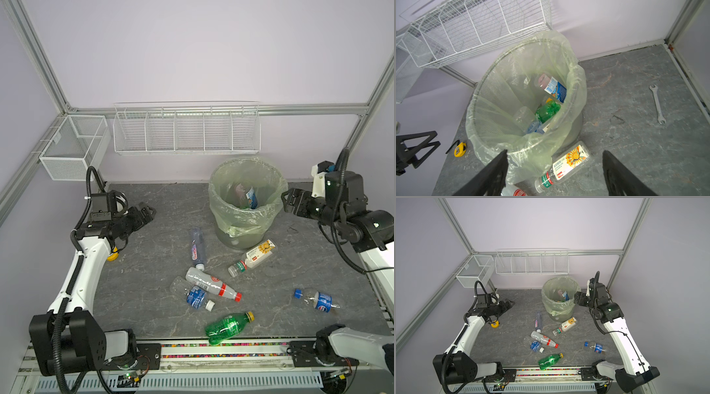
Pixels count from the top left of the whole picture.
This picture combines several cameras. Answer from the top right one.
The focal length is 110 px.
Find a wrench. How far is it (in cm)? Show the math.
Location: (657, 103)
Opposite edges: (653, 85), (662, 122)
Apparent size = sqrt((662 - 653)**2 + (122 - 85)**2) = 38 px
True size ~ 12.7 cm
Depth = focal length * true size / apparent size = 110 * 12.7 / 38 = 36.8 cm
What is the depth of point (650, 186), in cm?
30.7
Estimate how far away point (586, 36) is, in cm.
49.2
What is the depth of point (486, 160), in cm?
19.2
